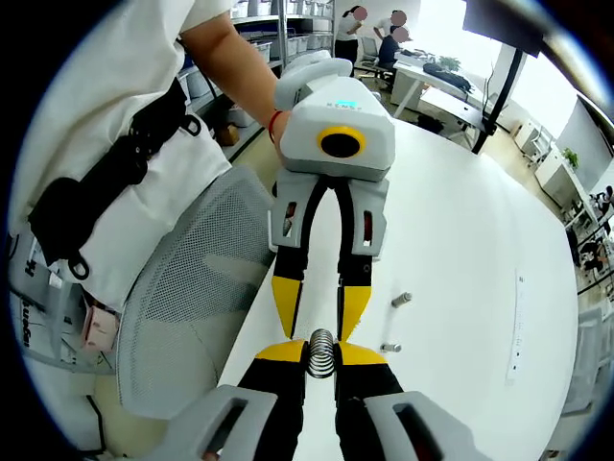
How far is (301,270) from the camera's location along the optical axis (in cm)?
14.2

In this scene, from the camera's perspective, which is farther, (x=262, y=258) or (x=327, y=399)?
(x=262, y=258)

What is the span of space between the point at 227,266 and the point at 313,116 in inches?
11.45

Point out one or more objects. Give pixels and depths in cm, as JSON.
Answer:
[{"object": "spring", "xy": [321, 348], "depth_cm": 10.4}, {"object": "white table", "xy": [452, 240], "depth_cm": 37.7}]

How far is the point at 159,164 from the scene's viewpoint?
6.03 inches

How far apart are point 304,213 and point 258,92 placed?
17.6 centimetres

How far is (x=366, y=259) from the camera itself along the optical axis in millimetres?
142

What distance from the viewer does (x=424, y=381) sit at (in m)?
0.257

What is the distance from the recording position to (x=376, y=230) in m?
0.145

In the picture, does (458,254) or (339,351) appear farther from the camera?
(458,254)

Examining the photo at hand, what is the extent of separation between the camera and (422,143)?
21.01 inches

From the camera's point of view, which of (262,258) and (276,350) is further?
(262,258)

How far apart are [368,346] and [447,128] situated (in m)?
2.724

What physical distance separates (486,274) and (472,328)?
136mm

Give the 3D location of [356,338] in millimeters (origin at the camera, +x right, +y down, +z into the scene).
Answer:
(64, 147, 298)

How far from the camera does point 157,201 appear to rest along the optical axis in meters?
0.165

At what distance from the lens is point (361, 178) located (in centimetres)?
14.2

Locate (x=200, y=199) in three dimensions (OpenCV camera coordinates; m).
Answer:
(-0.168, -0.068, 0.255)
